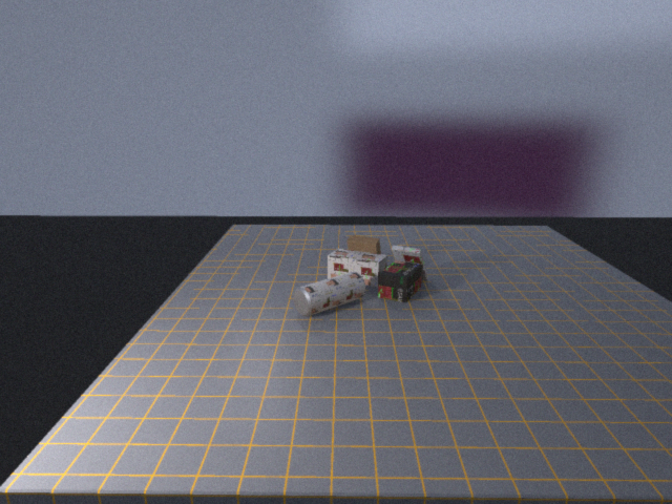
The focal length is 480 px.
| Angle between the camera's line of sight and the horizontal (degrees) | 18 |
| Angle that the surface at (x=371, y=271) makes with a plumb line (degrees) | 0 |
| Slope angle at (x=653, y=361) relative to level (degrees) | 0 |
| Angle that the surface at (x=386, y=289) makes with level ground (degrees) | 90 |
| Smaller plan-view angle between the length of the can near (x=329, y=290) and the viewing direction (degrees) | 50 |
